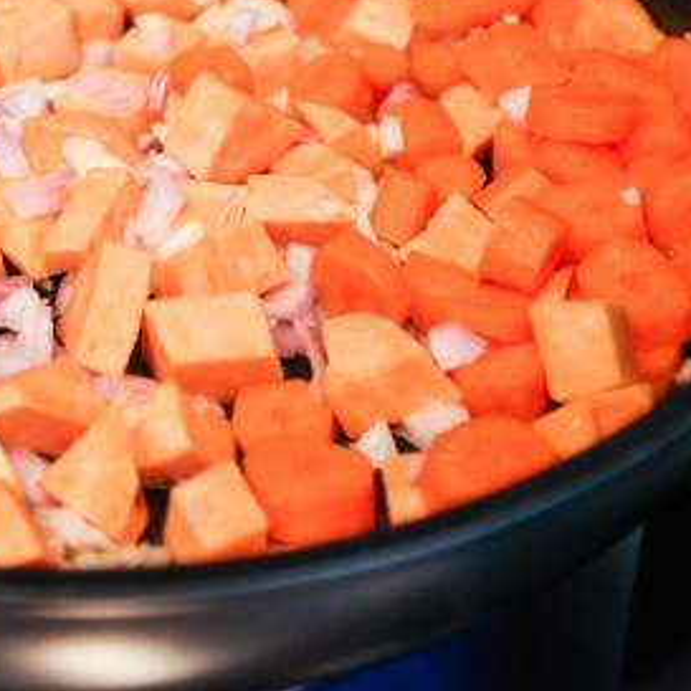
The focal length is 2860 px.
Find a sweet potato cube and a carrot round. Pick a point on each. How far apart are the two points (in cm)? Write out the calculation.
Sweet potato cube: at (31, 408), depth ≈ 53.5 cm
Carrot round: at (312, 489), depth ≈ 52.1 cm
Gap in the image plane ≈ 5.3 cm
Depth gap = 53.5 − 52.1 = 1.4 cm
Distance = √(gap in the image plane² + depth gap²) = √(5.3² + 1.4²) = 5.5 cm
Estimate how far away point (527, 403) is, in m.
0.551
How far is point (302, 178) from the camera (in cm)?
59.1
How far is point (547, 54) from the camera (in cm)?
61.4
